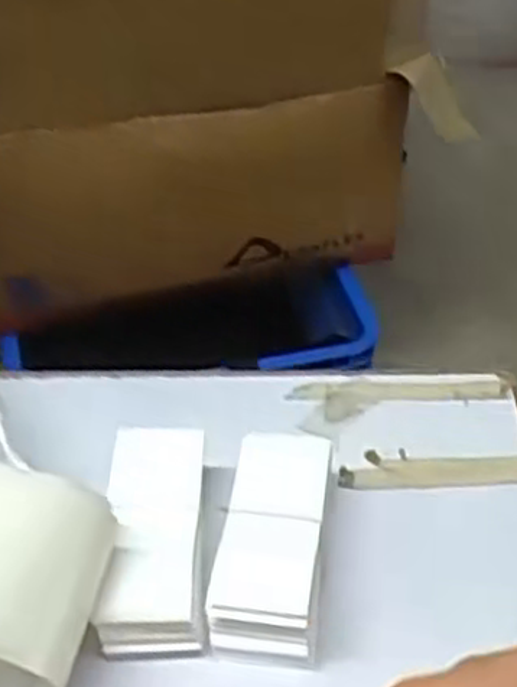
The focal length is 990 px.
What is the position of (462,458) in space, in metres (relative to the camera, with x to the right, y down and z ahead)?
(0.079, 0.044, 0.378)

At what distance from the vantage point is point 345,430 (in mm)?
387

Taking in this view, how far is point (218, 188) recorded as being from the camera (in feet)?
3.493

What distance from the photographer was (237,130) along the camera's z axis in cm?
102.1

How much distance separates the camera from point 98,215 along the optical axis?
1.034 metres

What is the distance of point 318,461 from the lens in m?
0.348

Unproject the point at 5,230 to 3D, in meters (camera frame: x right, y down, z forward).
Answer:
(-0.258, -0.115, 1.031)

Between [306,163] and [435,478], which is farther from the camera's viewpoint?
[306,163]

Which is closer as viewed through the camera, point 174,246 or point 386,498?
point 386,498

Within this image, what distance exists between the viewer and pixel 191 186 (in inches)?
41.07

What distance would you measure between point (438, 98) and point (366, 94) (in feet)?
0.250

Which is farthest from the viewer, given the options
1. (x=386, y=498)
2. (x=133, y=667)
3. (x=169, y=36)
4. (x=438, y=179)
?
(x=438, y=179)

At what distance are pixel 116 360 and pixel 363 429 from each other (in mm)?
760

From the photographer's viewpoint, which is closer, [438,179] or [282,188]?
[282,188]

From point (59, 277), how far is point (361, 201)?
1.140 feet

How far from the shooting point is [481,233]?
181.1 centimetres

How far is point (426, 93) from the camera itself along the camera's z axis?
1039 millimetres

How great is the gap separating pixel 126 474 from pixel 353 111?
0.788 m

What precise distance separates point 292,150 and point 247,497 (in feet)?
2.533

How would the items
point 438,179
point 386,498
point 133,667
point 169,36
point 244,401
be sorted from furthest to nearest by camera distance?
1. point 438,179
2. point 169,36
3. point 244,401
4. point 386,498
5. point 133,667

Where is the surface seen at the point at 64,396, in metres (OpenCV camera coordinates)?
(-0.077, 0.021, 0.400)

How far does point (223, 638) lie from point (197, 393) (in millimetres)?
122

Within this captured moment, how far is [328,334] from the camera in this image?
1201 millimetres
